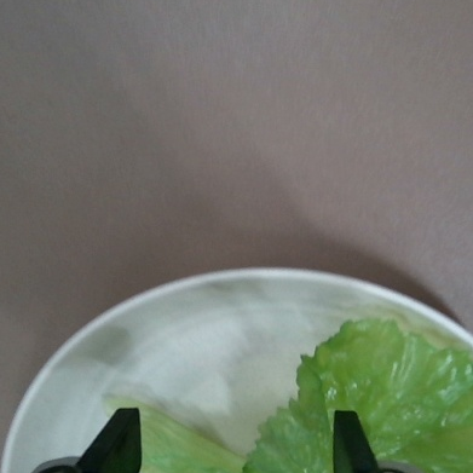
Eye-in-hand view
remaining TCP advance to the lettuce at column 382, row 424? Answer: 0.7cm
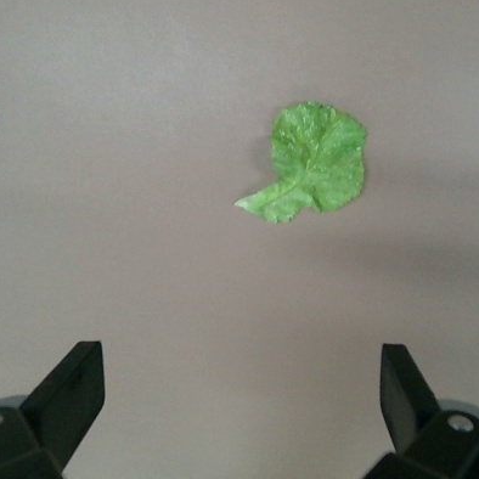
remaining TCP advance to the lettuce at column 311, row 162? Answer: 39.1cm
